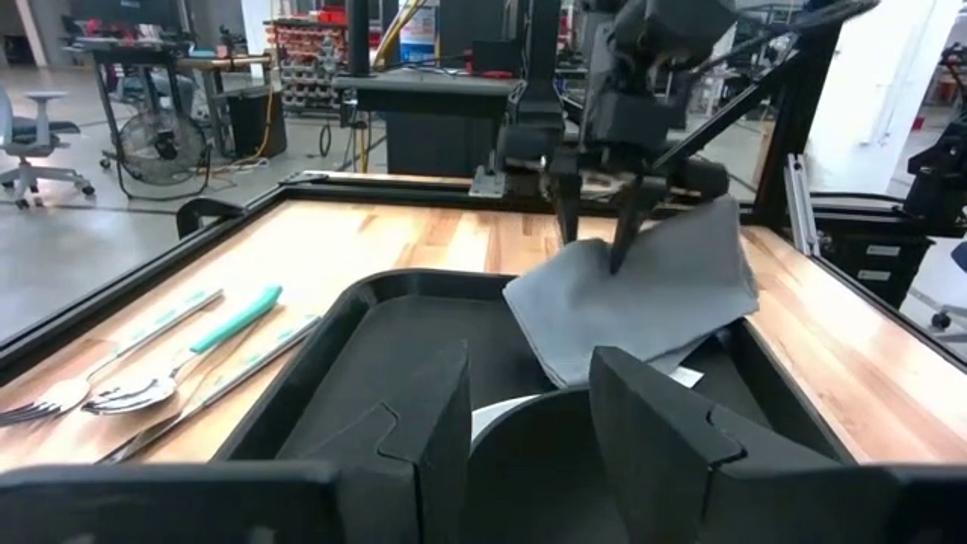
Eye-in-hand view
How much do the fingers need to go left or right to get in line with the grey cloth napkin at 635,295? Right 111 mm.
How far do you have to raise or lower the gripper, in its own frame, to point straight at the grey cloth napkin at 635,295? Down 98 mm.
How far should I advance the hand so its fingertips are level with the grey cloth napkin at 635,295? Approx. 280 mm.
